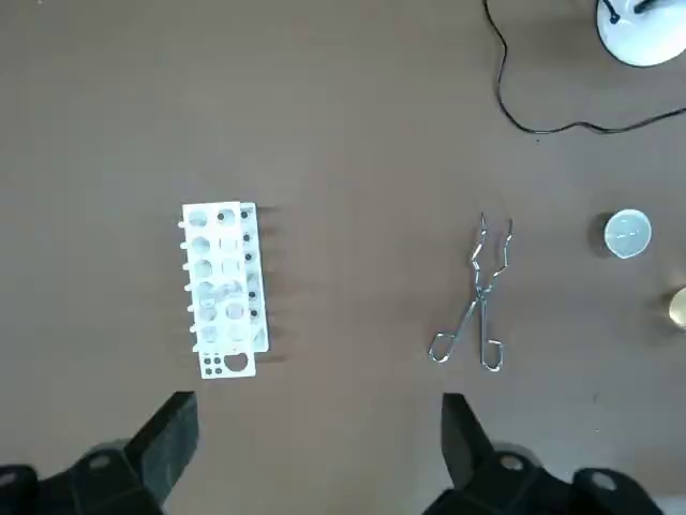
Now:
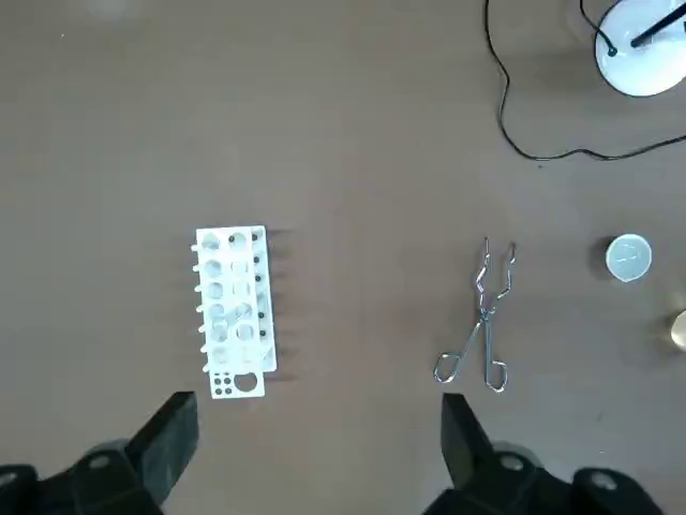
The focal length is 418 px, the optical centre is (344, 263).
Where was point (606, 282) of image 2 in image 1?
[604, 261]
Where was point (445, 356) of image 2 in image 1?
[440, 335]
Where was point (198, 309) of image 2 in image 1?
[187, 288]
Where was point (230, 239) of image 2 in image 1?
[219, 216]
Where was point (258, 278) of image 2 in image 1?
[249, 256]
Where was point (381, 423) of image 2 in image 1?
[375, 404]
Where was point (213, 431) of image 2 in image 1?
[205, 414]
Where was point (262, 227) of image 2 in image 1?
[252, 205]
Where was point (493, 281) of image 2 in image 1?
[489, 259]
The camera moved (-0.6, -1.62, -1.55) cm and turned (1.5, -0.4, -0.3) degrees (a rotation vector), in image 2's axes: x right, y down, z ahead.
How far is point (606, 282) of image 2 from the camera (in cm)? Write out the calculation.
Match in image 1: (604, 261)
Lens distortion: small
With the camera's turn undone = (604, 261) rotated by (-1.5, 0.4, 0.3) degrees = (608, 273)
Disparity in y = 273 - 282 = -9 px, too small to triangulate
Depth ≈ 61.8 cm
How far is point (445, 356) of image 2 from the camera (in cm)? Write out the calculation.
Match in image 1: (440, 335)
Lens distortion: small
With the camera's turn undone = (440, 335) rotated by (-1.5, 0.4, 0.3) degrees = (443, 347)
Disparity in y = 347 - 356 = -9 px, too small to triangulate
Depth ≈ 63.2 cm
